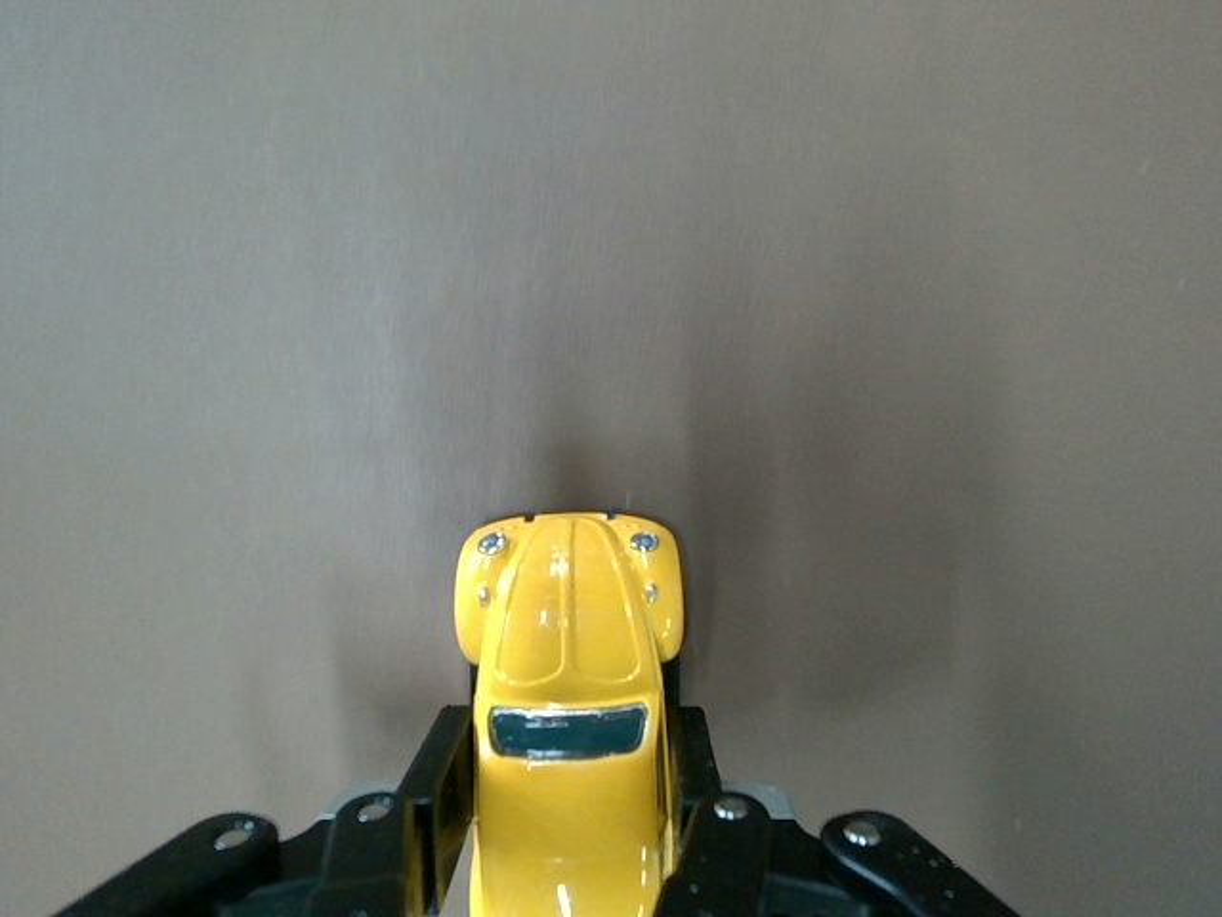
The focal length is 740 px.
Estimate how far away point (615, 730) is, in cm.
13.6
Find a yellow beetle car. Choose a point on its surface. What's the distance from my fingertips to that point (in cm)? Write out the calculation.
Where the fingertips would meet: pixel (570, 746), depth ~ 16.4 cm
Yellow beetle car: pixel (566, 597), depth ~ 14.3 cm
Ahead = object depth - fingertip depth = 14.3 - 16.4 = -2.1 cm
Right of the fingertips ~ 0.1 cm
Down from the fingertips ~ -3.7 cm
Straight-line distance = sqrt(ahead**2 + right**2 + down**2) = sqrt((-2.1)**2 + 0.1**2 + (-3.7)**2) = 4.3 cm
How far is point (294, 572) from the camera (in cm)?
16.2
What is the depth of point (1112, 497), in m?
0.168
